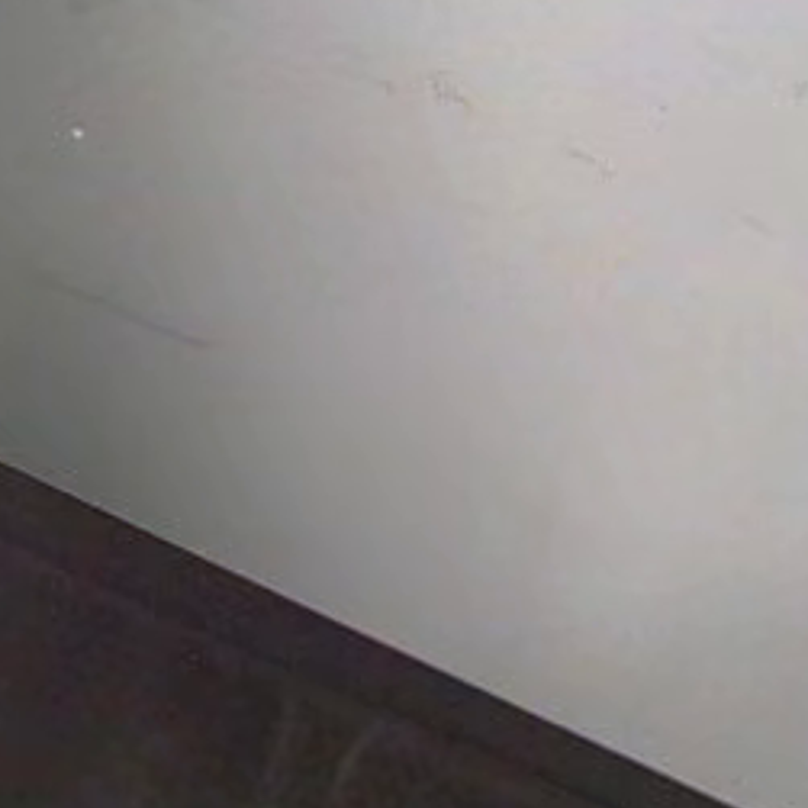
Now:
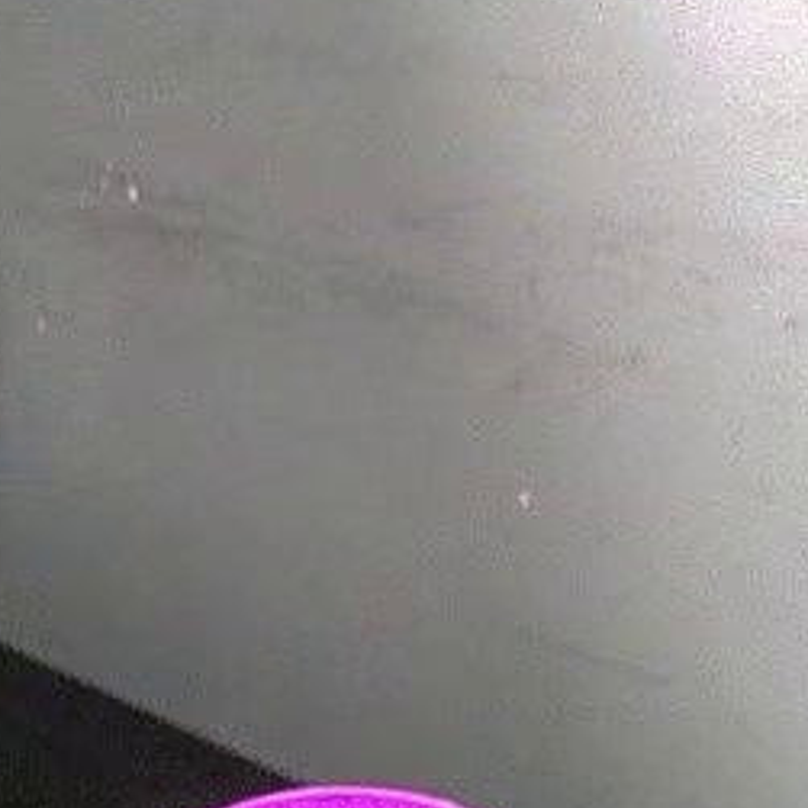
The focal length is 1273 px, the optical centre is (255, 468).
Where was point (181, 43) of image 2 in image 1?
out of view
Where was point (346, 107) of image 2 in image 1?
out of view
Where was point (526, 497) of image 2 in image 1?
[78, 132]
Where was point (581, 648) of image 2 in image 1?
[118, 303]
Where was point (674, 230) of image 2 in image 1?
out of view
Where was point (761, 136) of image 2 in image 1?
out of view
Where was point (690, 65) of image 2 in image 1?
out of view
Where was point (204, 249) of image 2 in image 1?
out of view
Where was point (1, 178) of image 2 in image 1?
out of view
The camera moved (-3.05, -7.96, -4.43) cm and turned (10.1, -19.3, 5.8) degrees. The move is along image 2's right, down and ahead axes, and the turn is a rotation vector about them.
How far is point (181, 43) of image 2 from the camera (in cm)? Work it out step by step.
Match in image 1: out of view, so can't triangulate
Depth by eye ~ 83.6 cm
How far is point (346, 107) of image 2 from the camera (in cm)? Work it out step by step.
Match in image 1: out of view, so can't triangulate
Depth by eye ~ 77.8 cm
